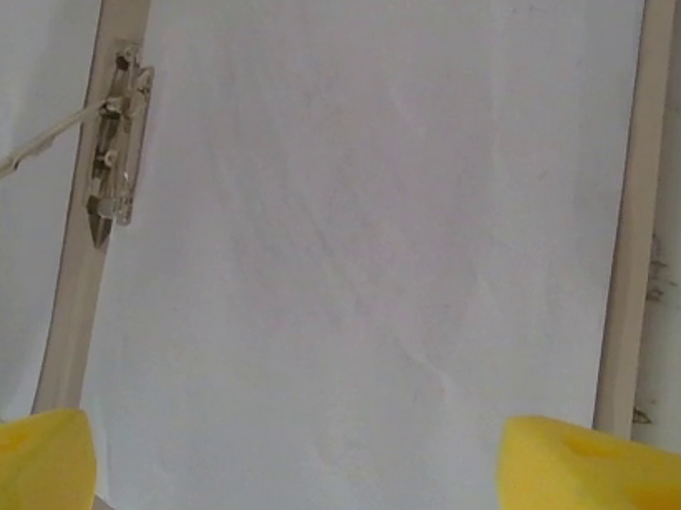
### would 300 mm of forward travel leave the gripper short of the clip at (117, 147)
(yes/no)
no

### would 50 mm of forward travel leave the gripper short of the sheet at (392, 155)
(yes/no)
yes

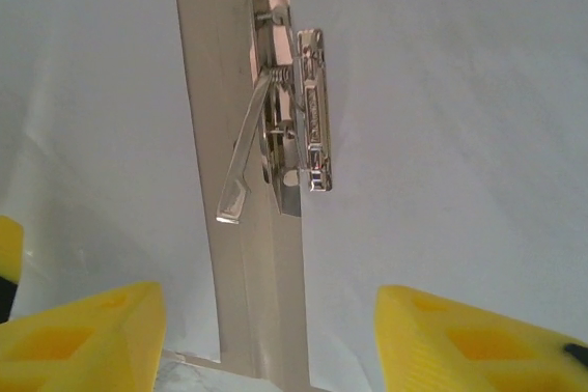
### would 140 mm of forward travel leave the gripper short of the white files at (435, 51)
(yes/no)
no

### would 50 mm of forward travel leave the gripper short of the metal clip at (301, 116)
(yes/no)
yes

